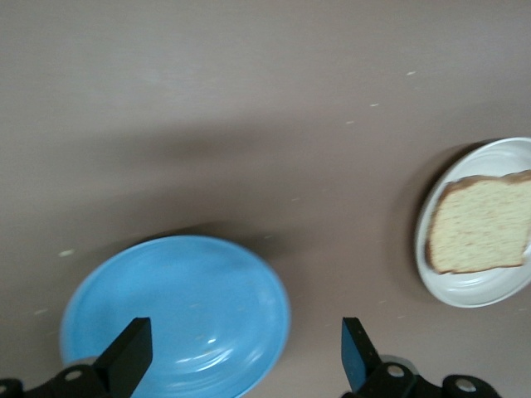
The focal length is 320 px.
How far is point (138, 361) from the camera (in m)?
0.134
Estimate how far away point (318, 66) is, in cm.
28.9
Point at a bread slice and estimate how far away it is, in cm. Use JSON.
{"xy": [479, 227], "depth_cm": 35.6}
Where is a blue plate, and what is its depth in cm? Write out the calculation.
Pixel: (214, 302)
Edges: (64, 316), (289, 316)
Span in the image = 289 − 64 = 225 px
Actual span ≈ 20.3 cm
Depth = focal length × actual span ÷ span in the image = 320 × 20.3 ÷ 225 = 28.9 cm
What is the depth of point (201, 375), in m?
0.338
